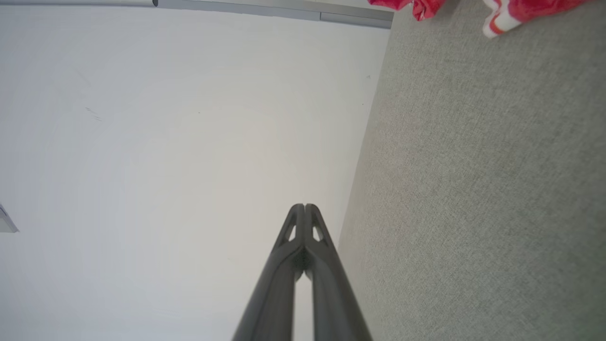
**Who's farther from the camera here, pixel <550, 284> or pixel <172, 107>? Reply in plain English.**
Pixel <172, 107>, by depth.

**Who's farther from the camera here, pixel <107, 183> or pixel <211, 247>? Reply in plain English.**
Pixel <211, 247>, by depth.

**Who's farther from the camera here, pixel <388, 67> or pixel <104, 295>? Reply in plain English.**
Pixel <104, 295>, by depth.

